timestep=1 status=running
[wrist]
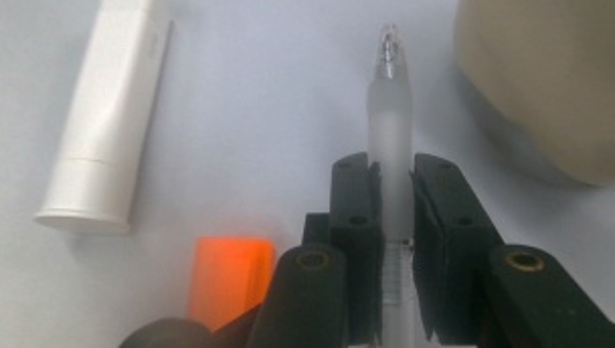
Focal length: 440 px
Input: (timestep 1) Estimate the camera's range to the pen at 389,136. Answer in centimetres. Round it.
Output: 9 centimeters
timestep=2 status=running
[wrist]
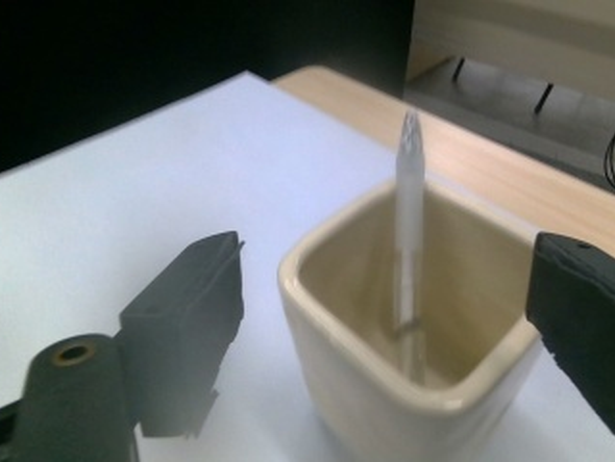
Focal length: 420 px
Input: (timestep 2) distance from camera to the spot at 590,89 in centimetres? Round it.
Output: 117 centimeters
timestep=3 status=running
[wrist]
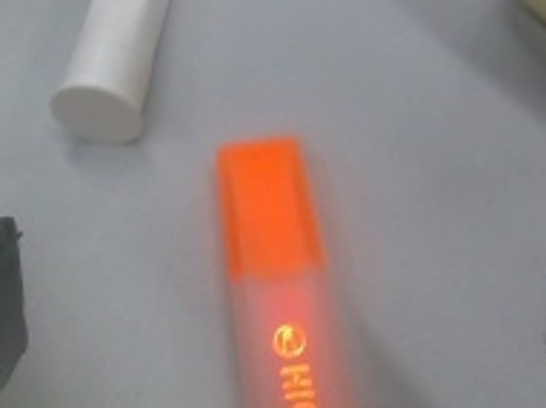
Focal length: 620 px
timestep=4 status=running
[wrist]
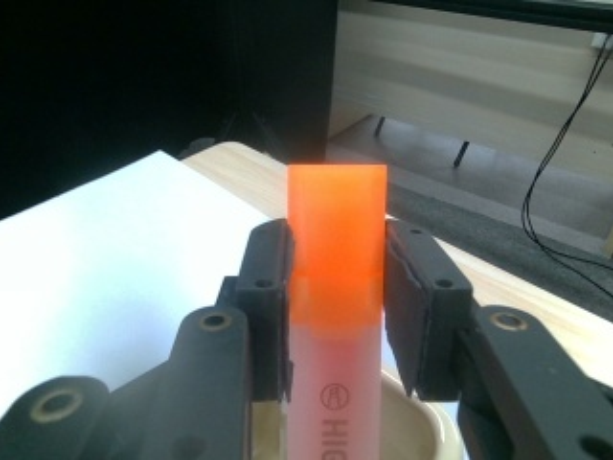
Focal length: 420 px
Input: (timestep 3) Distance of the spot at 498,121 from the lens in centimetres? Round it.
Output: 19 centimeters
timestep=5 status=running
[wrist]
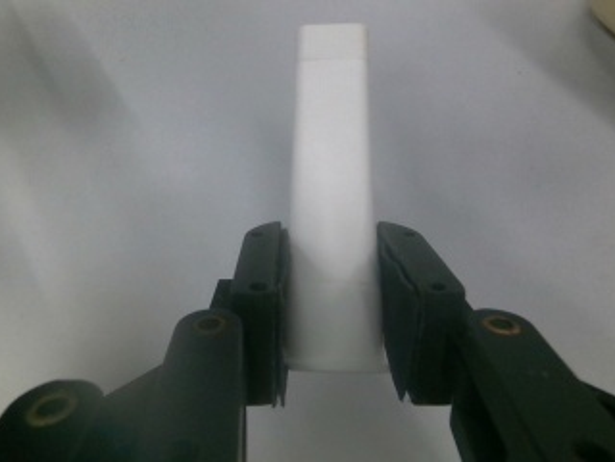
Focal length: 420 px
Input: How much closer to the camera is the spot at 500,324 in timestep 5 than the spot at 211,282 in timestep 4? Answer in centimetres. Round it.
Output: 26 centimeters
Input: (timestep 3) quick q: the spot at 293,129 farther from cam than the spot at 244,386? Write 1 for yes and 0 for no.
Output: 1
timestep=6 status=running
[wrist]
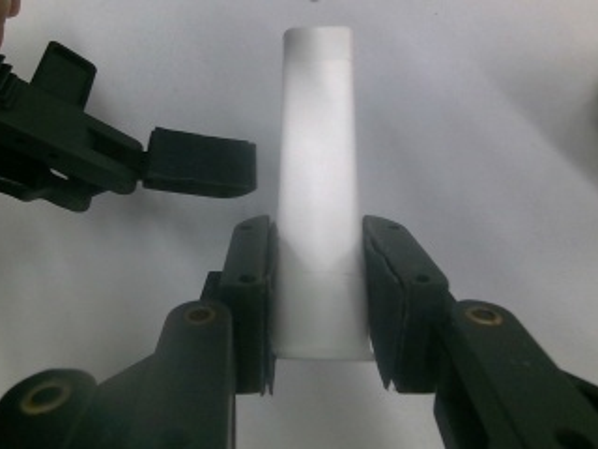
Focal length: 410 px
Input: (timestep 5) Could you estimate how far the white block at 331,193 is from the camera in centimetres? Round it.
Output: 8 centimeters
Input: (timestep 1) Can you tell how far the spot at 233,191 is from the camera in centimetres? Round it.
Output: 16 centimeters
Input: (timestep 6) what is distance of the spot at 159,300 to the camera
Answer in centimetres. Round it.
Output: 17 centimeters
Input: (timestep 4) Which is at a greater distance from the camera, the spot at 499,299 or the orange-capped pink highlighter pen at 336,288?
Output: The spot at 499,299
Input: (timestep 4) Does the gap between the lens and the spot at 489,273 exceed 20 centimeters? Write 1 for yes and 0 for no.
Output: 1
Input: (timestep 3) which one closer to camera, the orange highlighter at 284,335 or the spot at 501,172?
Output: The orange highlighter at 284,335
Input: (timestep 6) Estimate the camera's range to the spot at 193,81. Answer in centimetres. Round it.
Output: 21 centimeters
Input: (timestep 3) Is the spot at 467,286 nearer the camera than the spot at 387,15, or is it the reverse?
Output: The spot at 467,286
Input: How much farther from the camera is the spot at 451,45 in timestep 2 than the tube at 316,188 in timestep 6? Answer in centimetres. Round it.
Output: 140 centimeters
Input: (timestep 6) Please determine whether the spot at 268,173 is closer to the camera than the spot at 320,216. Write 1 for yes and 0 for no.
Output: 0
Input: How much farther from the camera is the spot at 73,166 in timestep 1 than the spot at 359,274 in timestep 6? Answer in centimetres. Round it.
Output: 6 centimeters
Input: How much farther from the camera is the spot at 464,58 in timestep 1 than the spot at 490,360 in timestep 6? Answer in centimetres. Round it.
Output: 9 centimeters
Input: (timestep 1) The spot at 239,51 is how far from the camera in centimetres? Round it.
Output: 17 centimeters
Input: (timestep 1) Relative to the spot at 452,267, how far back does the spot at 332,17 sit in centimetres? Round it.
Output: 10 centimeters
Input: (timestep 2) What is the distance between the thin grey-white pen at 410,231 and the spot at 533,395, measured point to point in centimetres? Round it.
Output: 12 centimeters
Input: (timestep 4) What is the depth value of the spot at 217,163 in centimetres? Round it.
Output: 52 centimeters
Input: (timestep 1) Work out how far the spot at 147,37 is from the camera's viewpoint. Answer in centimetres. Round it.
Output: 16 centimeters
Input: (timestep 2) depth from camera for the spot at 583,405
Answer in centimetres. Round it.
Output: 20 centimeters
